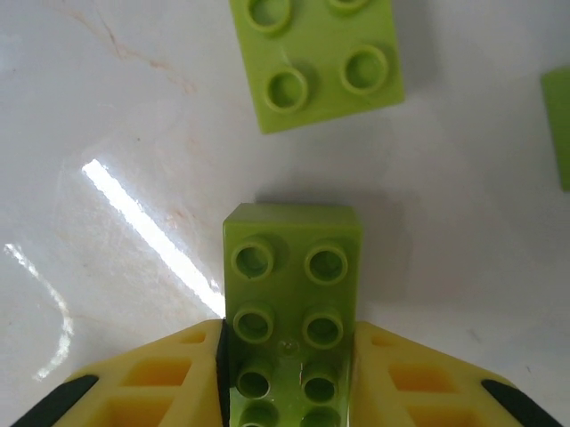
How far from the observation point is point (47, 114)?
0.334 ft

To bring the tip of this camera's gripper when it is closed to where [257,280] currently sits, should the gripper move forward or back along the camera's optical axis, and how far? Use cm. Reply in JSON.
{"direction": "back", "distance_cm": 1.7}

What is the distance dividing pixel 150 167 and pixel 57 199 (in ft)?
0.11

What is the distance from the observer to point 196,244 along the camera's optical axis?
107 millimetres

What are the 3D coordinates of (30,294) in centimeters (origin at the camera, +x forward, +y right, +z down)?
(12.0, -8.8, 2.8)

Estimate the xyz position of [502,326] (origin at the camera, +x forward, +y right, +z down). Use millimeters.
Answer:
(103, 65, 34)

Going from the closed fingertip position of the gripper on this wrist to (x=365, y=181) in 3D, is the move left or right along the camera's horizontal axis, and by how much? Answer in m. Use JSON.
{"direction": "right", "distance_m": 0.021}

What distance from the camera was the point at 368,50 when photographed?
6.9 cm

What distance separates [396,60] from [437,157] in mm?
32

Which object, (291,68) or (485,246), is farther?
(485,246)

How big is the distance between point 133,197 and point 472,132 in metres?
0.10

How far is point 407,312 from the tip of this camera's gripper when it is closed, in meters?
0.04

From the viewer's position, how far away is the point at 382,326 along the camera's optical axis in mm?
107

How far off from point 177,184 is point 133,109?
0.02 m

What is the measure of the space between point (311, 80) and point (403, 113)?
30 mm

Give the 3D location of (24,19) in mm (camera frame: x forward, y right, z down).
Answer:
(95, -71, -53)

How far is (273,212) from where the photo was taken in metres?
0.09

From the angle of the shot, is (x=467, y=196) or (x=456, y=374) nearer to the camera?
(x=456, y=374)

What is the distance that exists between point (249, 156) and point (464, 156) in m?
0.06

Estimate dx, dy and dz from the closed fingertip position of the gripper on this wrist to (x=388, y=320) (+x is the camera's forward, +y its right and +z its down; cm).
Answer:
(1.2, 3.1, -0.1)

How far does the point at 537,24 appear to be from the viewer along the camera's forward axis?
81 mm

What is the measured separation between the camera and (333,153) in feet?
0.31

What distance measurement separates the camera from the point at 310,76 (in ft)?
0.24

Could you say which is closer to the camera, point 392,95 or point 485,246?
point 392,95

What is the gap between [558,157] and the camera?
87 mm
